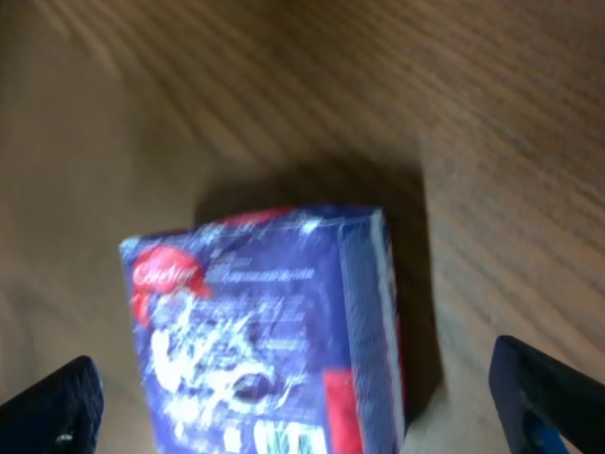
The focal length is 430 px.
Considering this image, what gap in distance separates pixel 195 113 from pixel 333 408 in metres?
0.181

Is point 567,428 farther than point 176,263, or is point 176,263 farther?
point 176,263

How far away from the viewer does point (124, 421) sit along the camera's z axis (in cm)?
31.1

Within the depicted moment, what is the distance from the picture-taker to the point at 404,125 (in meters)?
0.204

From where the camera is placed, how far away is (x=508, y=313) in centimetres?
19.3

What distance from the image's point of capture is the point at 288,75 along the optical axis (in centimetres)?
22.7

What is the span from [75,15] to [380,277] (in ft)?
0.911

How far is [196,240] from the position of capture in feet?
0.618

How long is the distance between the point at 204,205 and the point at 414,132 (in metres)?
0.130

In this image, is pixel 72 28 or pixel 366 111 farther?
pixel 72 28

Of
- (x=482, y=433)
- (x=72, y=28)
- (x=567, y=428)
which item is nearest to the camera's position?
(x=567, y=428)

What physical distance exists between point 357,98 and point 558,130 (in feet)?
0.290

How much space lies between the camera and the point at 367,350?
0.569 ft

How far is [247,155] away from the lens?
0.795 feet

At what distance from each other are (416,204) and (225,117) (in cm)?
11.9

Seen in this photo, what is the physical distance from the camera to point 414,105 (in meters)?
0.201

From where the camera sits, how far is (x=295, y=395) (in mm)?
176

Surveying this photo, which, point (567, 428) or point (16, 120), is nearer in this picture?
point (567, 428)

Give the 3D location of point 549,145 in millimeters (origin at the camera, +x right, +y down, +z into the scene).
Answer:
(102, -34, 180)

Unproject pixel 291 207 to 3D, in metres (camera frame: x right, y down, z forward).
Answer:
(-0.006, -0.011, 0.234)

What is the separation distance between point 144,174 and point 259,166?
9.0 centimetres

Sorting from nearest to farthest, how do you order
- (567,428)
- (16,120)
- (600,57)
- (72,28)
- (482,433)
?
(567,428), (600,57), (482,433), (72,28), (16,120)

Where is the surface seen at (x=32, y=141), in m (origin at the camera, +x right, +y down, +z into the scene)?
(-0.213, -0.068, 0.325)
